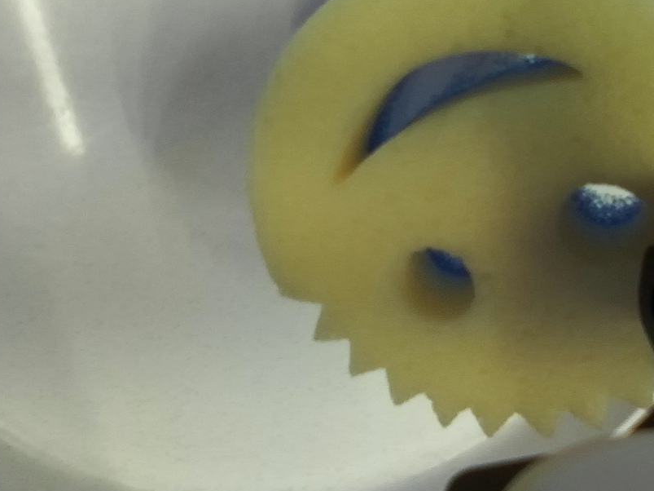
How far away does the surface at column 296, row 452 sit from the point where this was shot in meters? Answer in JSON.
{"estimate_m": 0.286}
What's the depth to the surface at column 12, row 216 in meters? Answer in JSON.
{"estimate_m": 0.232}
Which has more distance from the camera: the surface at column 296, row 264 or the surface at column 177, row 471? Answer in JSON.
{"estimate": "surface at column 177, row 471"}
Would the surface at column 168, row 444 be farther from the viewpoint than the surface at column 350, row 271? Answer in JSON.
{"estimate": true}
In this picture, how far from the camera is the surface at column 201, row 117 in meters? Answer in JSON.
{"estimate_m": 0.222}
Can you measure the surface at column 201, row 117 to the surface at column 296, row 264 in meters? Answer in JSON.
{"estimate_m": 0.075}
